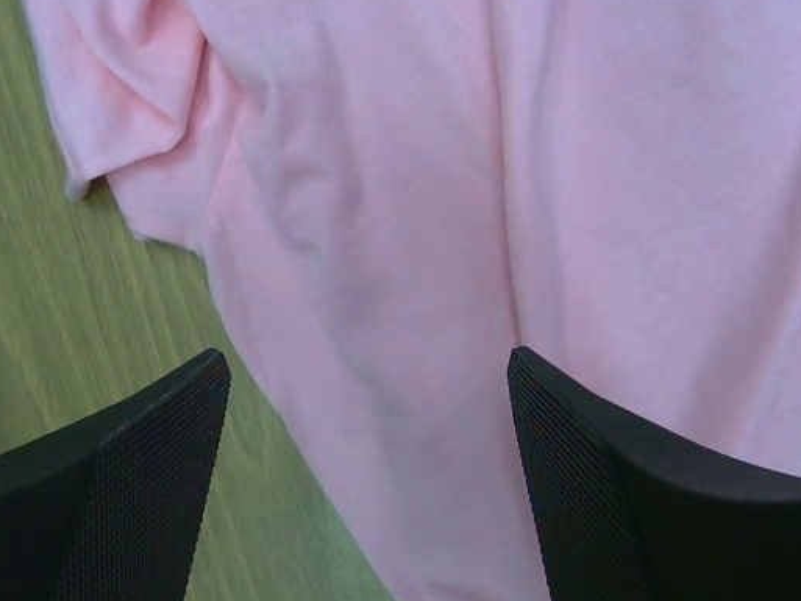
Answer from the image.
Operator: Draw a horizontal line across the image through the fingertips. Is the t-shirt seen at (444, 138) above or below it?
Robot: above
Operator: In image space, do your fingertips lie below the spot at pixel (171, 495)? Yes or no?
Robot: no
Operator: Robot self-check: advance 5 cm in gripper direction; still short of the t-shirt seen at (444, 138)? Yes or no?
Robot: yes
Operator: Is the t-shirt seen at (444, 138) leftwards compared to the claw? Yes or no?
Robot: no
